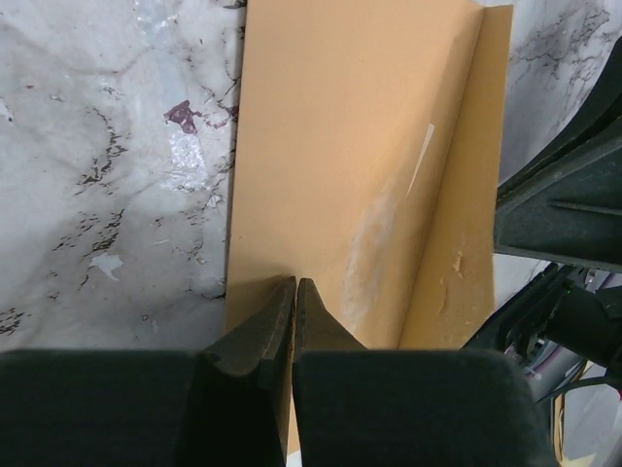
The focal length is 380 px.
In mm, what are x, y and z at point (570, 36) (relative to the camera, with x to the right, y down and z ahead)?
(153, -120, 225)

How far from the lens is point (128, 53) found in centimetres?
9.1

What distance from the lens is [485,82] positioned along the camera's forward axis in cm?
16.5

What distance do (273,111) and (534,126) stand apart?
196 millimetres

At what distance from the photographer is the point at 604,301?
0.360 meters

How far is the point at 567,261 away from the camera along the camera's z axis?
0.527ft

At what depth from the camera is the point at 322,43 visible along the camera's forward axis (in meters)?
0.121

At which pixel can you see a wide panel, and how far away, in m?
(340,175), 0.147 m

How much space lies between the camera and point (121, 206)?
0.339 ft

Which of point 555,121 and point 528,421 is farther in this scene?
point 555,121

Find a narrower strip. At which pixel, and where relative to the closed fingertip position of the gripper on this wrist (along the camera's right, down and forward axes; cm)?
[468, 195], offset (7.7, -3.8, 2.4)

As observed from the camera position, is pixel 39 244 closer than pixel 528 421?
No

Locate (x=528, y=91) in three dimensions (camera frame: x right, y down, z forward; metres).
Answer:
(0.124, -0.084, 0.218)

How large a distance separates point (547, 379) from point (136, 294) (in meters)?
0.576

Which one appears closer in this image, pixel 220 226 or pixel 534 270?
pixel 220 226

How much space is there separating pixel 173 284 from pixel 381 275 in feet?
0.340

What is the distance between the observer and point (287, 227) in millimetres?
140

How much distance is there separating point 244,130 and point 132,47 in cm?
3.6

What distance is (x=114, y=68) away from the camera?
91 mm
